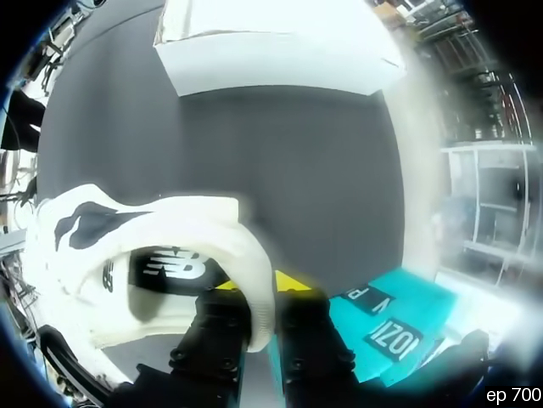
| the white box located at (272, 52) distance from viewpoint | 12.5 cm |
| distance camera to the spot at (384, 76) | 15.3 cm |
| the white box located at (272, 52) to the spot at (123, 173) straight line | 21.7 cm |
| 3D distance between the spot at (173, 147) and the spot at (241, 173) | 8.7 cm |
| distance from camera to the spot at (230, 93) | 18.6 cm |
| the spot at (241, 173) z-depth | 20.0 cm |
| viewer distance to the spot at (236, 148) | 19.6 cm |
